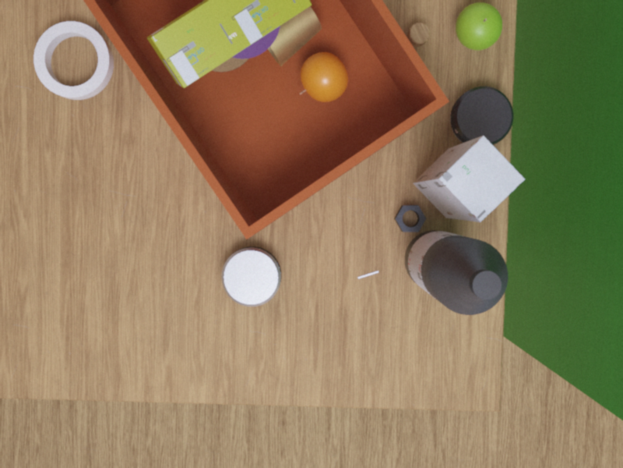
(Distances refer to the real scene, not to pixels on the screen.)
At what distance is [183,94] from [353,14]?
0.886ft

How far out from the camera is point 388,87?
102.3cm

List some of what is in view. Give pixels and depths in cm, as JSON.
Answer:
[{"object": "nut", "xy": [418, 223], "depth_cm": 101.5}, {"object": "cylinder", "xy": [418, 34], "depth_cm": 99.9}]

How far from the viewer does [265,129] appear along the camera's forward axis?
1.025 m

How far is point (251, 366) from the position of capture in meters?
1.045

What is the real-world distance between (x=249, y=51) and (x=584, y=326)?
0.736 metres

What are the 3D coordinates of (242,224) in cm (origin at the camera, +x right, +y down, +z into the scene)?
(-8.5, -1.2, 86.5)

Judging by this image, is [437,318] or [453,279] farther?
[437,318]

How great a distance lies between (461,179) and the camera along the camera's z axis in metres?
0.822

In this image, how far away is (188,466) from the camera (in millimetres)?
1948

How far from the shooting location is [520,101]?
1.620 meters

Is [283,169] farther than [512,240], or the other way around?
[512,240]

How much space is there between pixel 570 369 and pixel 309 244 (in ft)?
1.881

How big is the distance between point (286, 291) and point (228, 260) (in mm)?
100

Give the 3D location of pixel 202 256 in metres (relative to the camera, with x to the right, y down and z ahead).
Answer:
(-0.161, 0.033, 1.037)

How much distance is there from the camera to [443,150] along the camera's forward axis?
1030 mm

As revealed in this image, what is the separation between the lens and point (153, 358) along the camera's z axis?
1.044 metres
